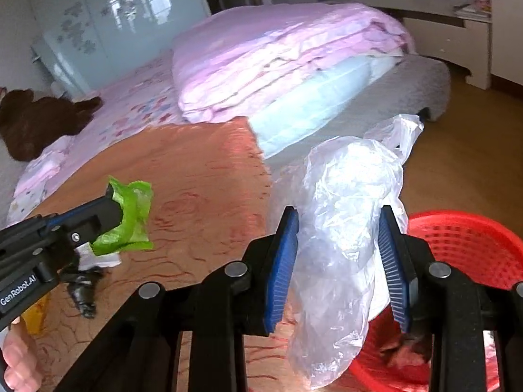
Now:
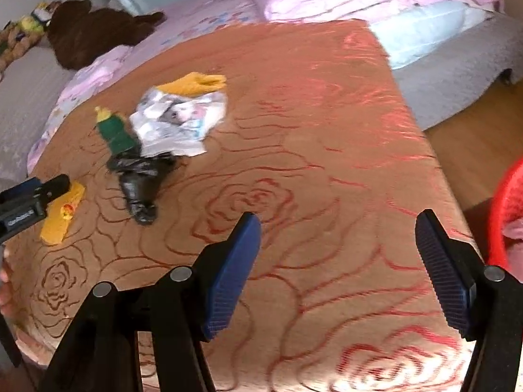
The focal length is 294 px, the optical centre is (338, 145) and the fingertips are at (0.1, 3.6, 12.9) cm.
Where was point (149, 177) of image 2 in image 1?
[86, 286]
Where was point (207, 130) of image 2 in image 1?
[121, 245]
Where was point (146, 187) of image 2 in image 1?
[86, 292]
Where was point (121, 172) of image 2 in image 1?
[67, 283]
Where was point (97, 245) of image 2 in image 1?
[63, 334]
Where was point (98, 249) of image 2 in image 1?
[64, 336]
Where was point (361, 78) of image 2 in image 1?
[229, 190]
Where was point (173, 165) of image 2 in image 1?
[101, 275]
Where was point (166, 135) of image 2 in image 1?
[94, 252]
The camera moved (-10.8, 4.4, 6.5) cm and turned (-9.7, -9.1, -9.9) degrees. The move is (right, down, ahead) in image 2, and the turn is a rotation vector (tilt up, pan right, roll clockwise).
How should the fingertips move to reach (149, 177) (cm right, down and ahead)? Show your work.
Same point in image 1: (86, 286)
Lens distortion: too large to triangulate
Estimated depth ≈ 20.5 cm
Right of the camera ≈ -15.6 cm
Down from the camera ≈ 2.7 cm
From the fingertips = (right, down, depth) - fingertips = (-15.6, 2.7, 20.5) - (0.1, 3.6, 12.9) = (-15.7, -0.9, 7.6) cm
If I closed now, would that point be between the fingertips? no
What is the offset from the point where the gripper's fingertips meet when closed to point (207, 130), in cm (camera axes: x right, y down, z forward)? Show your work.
Same point in image 1: (121, 245)
Lens distortion: too large to triangulate
Estimated depth ≈ 26.0 cm
Right of the camera ≈ -12.5 cm
Down from the camera ≈ -1.4 cm
From the fingertips = (right, down, depth) - fingertips = (-12.5, -1.4, 26.0) - (0.1, 3.6, 12.9) = (-12.6, -5.0, 13.1) cm
If I closed now, would that point be between the fingertips? no
